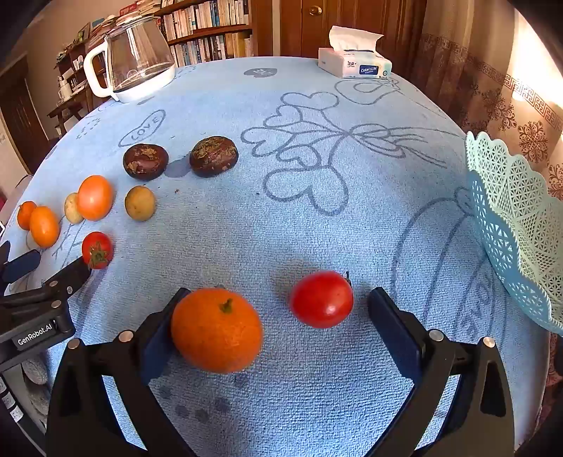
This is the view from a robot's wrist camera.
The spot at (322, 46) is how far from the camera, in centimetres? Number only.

89.1

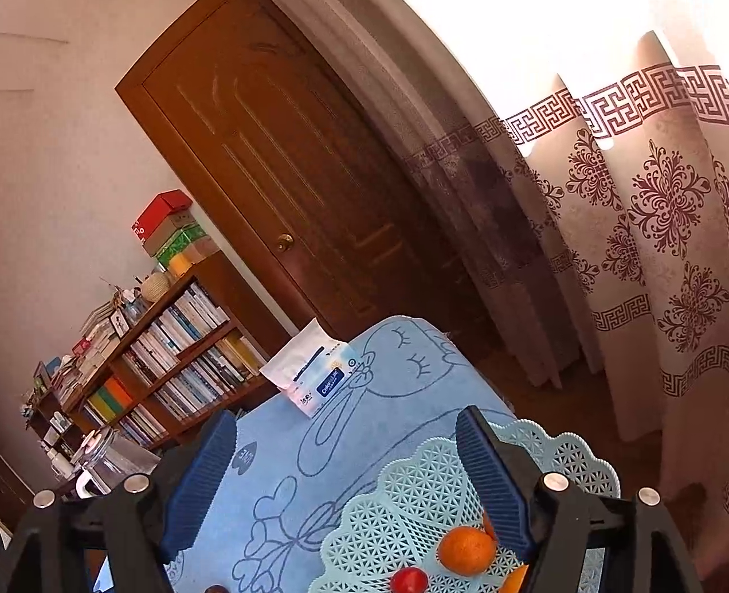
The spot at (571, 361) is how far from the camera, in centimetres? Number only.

101.8

